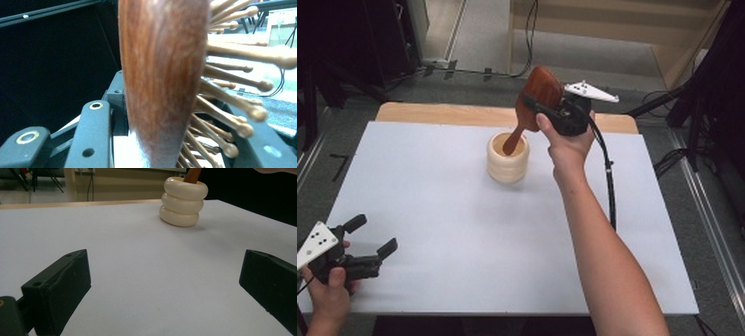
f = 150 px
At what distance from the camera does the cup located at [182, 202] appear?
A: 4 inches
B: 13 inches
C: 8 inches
B

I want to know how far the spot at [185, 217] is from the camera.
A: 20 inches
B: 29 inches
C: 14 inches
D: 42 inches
C

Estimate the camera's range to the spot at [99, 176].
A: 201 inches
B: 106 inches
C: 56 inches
C

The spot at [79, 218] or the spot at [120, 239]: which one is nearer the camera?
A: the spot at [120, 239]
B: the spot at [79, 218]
A

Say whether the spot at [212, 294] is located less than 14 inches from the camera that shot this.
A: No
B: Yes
B

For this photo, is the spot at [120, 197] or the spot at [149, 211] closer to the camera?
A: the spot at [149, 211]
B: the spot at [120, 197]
A

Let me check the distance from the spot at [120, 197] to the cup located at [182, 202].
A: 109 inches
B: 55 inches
B

